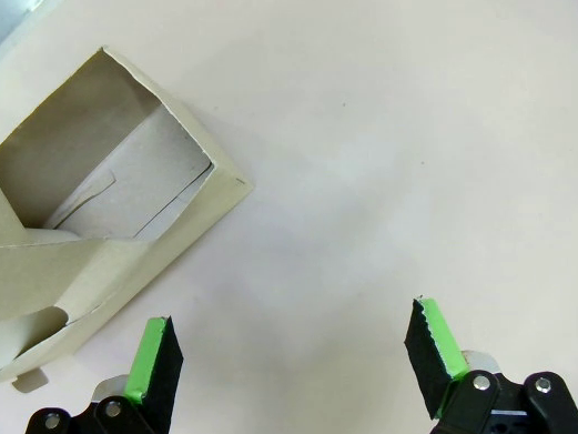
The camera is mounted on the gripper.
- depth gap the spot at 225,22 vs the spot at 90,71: 3.2 inches.
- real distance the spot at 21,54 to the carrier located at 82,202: 6.1 inches.
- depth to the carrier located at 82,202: 10.0 inches.
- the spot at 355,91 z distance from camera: 9.6 inches.
